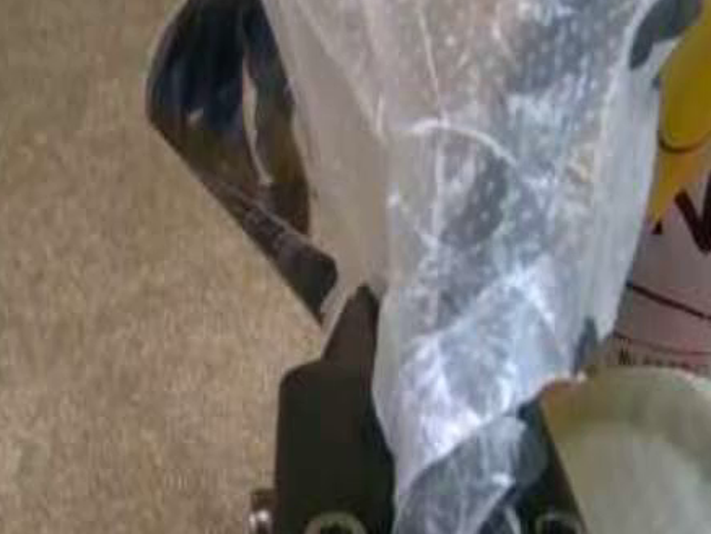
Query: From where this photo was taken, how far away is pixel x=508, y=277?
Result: 0.106 metres
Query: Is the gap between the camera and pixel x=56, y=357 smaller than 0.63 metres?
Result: yes
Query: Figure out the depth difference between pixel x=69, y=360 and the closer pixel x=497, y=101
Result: 0.288 metres
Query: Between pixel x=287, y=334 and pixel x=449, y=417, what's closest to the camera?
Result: pixel x=449, y=417
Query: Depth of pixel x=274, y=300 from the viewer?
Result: 0.442 metres
